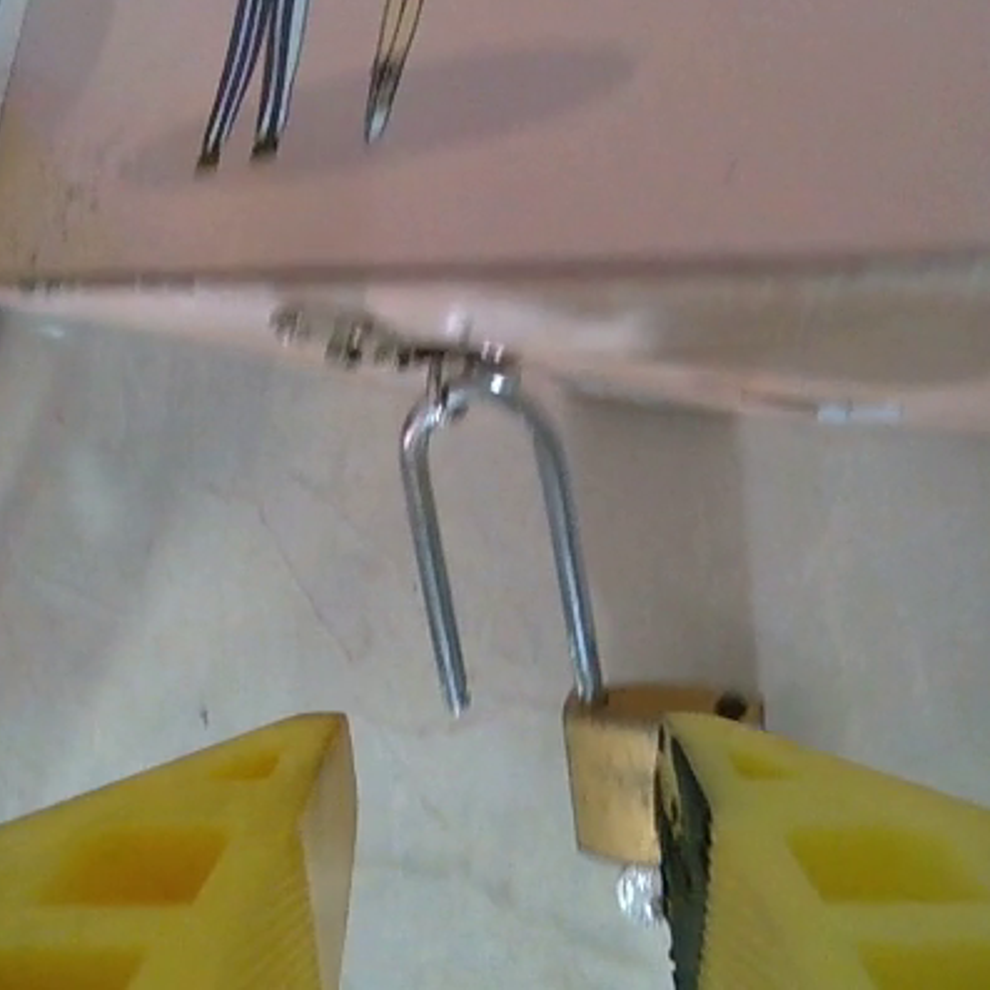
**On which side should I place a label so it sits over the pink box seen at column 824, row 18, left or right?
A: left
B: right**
B

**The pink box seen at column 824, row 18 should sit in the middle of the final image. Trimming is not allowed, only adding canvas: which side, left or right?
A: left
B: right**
B

